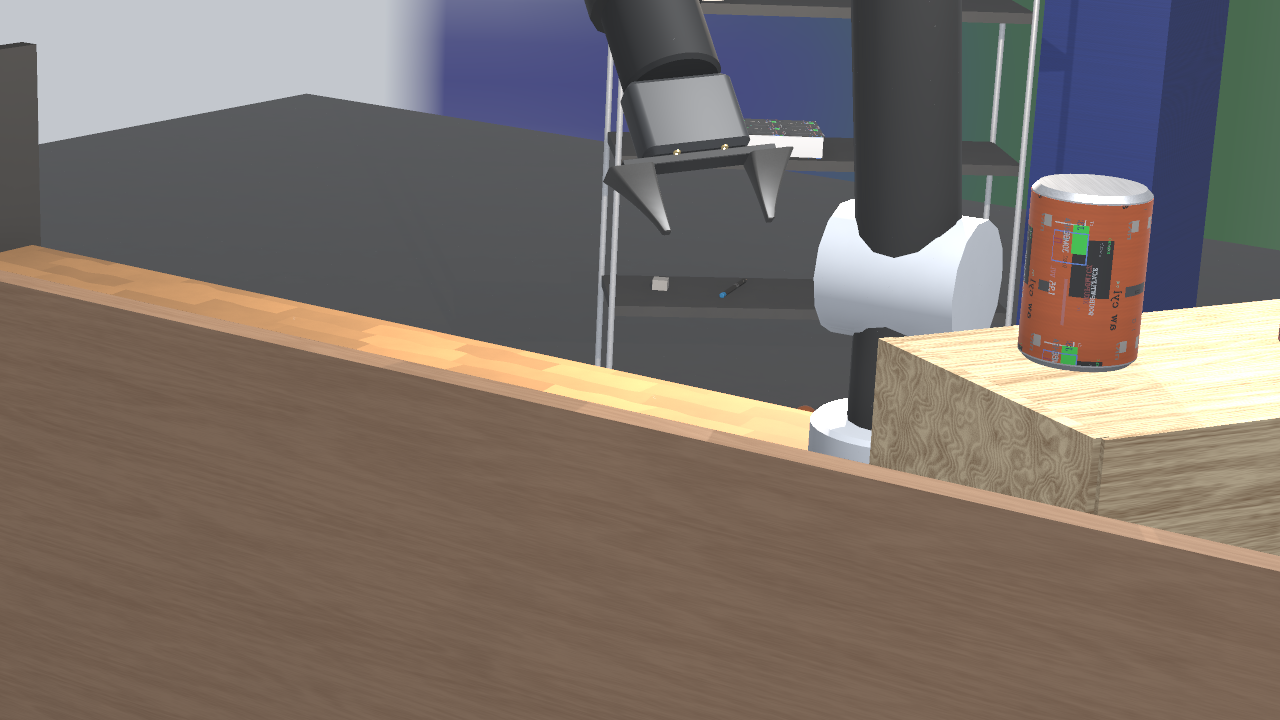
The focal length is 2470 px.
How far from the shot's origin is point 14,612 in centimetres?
154.7

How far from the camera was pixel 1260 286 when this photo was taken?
5.86 meters

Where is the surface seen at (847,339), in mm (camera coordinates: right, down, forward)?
(440, -43, 5228)

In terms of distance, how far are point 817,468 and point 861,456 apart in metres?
0.70

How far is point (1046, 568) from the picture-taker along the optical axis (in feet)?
3.81

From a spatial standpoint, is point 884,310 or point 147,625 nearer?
point 147,625

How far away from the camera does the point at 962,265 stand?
1873mm

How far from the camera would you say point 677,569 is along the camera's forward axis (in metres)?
1.27

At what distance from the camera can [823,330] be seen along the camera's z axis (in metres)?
5.29

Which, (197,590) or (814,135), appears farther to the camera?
(814,135)

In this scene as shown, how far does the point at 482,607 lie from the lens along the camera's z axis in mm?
1347

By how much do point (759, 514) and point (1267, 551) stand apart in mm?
381

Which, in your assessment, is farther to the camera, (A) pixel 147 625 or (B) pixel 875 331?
(B) pixel 875 331

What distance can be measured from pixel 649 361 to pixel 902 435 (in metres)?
3.45

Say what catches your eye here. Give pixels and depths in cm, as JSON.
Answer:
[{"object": "can", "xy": [1085, 272], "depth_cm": 148.9}]

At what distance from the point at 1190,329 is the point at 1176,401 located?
0.18 meters

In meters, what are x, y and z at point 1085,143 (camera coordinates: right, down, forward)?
(0.749, -0.364, 4.152)

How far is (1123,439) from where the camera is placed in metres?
1.38
